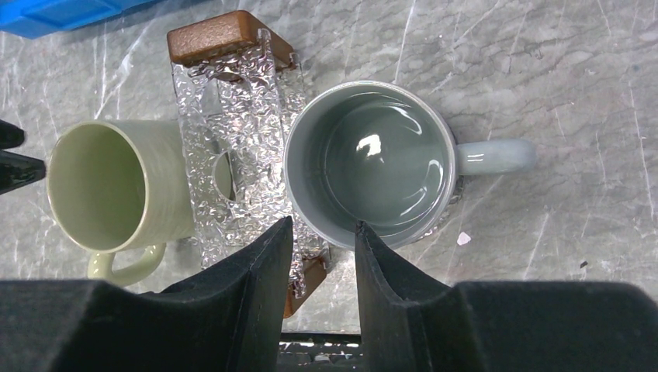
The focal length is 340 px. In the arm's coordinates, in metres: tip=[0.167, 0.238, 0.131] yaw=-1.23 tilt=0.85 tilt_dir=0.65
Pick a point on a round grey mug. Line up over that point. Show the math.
Round grey mug: at (375, 160)
Spot straight below the gripper: (376, 198)
Gap right in the picture: about -0.002 m
Gap up in the picture: about 0.028 m
Picture right, in the arm's axes = (cos(yaw), sin(yaw)) = (cos(-1.23), sin(-1.23)) = (0.334, -0.942)
Picture up, in the arm's axes = (-sin(yaw), cos(yaw)) = (0.942, 0.334)
Move = gap right * picture right + gap up * picture up = -0.002 * (0.334, -0.942) + 0.028 * (0.942, 0.334) = (0.026, 0.011) m
Goal = tip + move = (0.167, 0.238) + (0.026, 0.011) = (0.193, 0.249) m
Length of the move = sqrt(0.026^2 + 0.011^2) = 0.028 m
Lined up before moving (within 0.02 m)? 0.028 >= 0.02, so no
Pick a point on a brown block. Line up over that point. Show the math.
Brown block: at (225, 34)
Spot straight below the gripper: (376, 198)
Gap right in the picture: about -0.077 m
Gap up in the picture: about 0.105 m
Picture right, in the arm's axes = (cos(yaw), sin(yaw)) = (cos(-1.23), sin(-1.23)) = (0.334, -0.942)
Picture up, in the arm's axes = (-sin(yaw), cos(yaw)) = (0.942, 0.334)
Move = gap right * picture right + gap up * picture up = -0.077 * (0.334, -0.942) + 0.105 * (0.942, 0.334) = (0.073, 0.108) m
Goal = tip + move = (0.167, 0.238) + (0.073, 0.108) = (0.240, 0.346) m
Length of the move = sqrt(0.073^2 + 0.108^2) = 0.130 m
Lined up before moving (within 0.02 m)? 0.130 >= 0.02, so no
